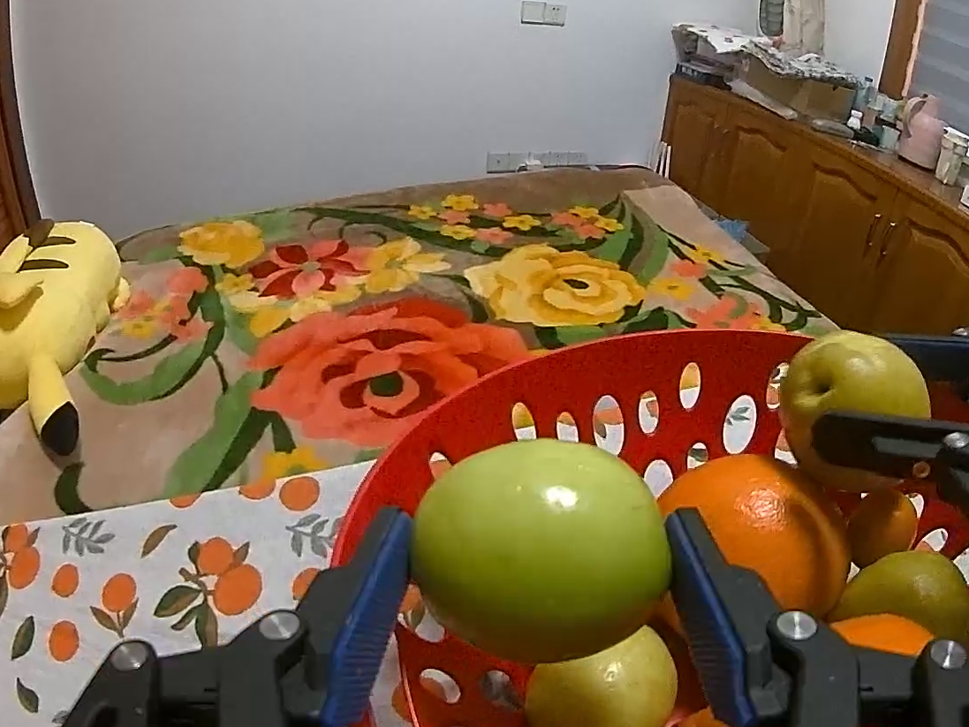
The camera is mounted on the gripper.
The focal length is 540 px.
Which is closest to the camera between the red basket and the green-yellow fruit @ [598, 710]?
[A] the red basket
[B] the green-yellow fruit
B
Can you tell whether the green apple @ [539, 550] is broader than 32 mm?
[A] No
[B] Yes
B
Now find how far the red basket @ [470, 423] is from the green apple @ [539, 550].
[A] 49 mm
[B] 89 mm
[C] 27 mm
B
distance camera the green apple @ [539, 550]
[A] 94 mm
[B] 37 mm
[C] 23 mm
[D] 59 mm
A
